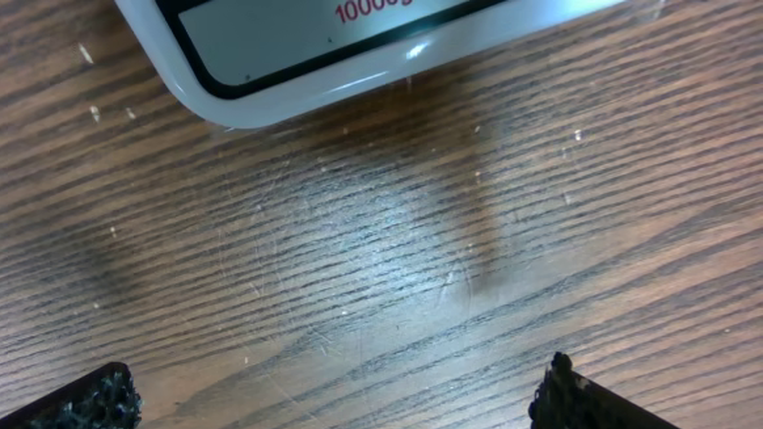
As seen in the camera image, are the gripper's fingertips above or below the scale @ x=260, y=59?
below
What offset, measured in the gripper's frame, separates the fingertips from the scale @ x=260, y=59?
12 mm left, then 68 mm up, then 1 mm back
